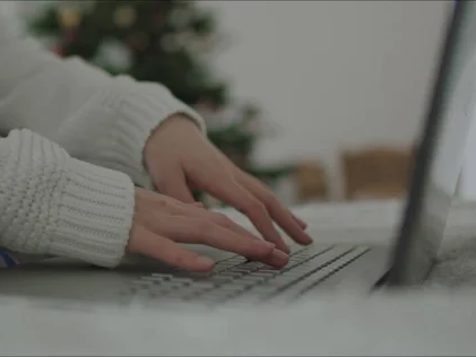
From the laptop keyboard @ <250, 278> to the spot at pixel <226, 193> it is 30 centimeters.
Between the laptop keyboard and the spot at pixel <145, 149>, the lens is nearest to the laptop keyboard.
Measured from the camera, the spot at pixel <226, 193> is 110 centimeters away.
The range from the camera to the spot at pixel <154, 98> is 118 centimeters.
From the lens, the spot at pixel <115, 240> is about 87 centimeters away.
